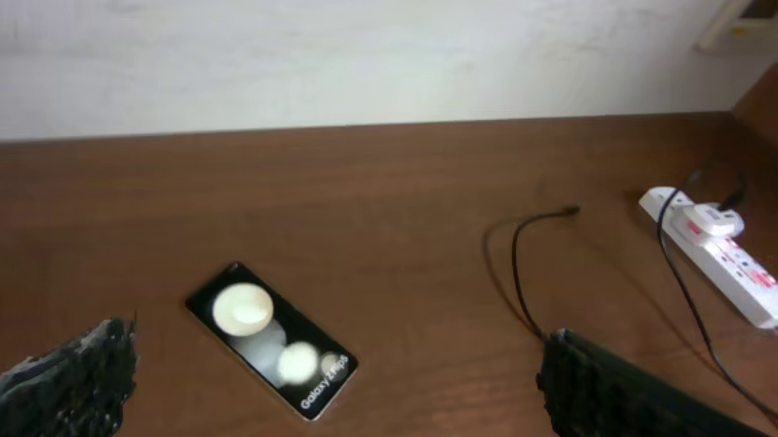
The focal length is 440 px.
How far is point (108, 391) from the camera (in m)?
0.086
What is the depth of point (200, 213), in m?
0.506
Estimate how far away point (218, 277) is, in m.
0.445
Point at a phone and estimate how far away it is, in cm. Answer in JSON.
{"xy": [301, 363], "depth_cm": 39.3}
